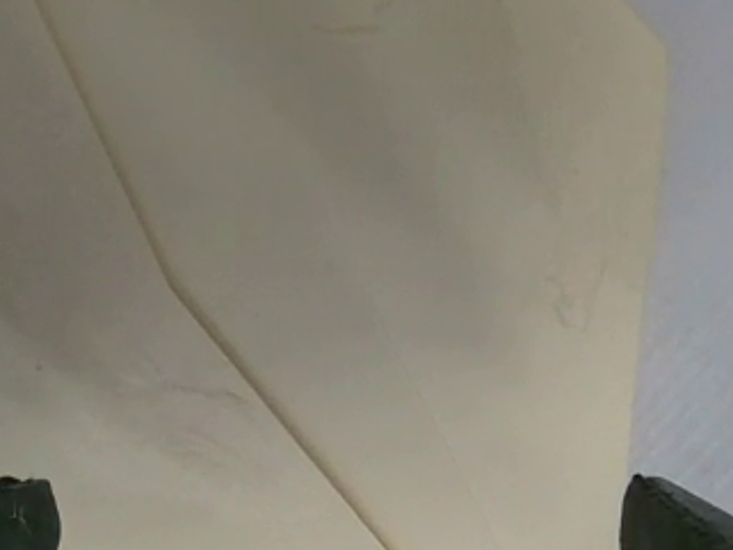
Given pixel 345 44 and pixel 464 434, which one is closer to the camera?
pixel 345 44

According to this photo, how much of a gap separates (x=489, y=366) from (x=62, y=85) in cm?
9.2

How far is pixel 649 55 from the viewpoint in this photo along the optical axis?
17.8 centimetres

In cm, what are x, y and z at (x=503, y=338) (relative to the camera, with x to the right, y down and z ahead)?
(2.6, 1.2, 18.9)

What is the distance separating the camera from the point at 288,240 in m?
0.174

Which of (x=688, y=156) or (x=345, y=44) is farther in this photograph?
(x=688, y=156)

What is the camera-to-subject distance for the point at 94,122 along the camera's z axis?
0.160 meters

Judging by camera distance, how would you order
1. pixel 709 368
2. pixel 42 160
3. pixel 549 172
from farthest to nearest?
pixel 709 368 → pixel 549 172 → pixel 42 160

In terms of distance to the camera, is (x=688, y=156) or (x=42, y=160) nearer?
(x=42, y=160)

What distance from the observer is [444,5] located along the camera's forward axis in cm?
16.7

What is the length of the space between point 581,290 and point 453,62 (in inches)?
1.99

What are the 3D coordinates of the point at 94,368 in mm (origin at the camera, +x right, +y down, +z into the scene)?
(-48, 17, 173)

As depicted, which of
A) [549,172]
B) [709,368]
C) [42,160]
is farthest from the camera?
[709,368]

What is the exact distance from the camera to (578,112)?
7.01 inches

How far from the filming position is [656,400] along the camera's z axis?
0.202 m

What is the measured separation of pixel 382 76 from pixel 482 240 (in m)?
0.035

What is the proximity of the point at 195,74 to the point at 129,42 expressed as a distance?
1.1cm

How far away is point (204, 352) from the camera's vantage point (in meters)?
0.176

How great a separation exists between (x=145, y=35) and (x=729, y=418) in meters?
0.139

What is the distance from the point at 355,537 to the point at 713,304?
0.085 meters

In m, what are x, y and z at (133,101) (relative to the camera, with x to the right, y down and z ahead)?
(-0.037, -0.027, 0.160)

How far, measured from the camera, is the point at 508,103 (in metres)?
0.175

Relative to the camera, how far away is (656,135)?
0.183 meters
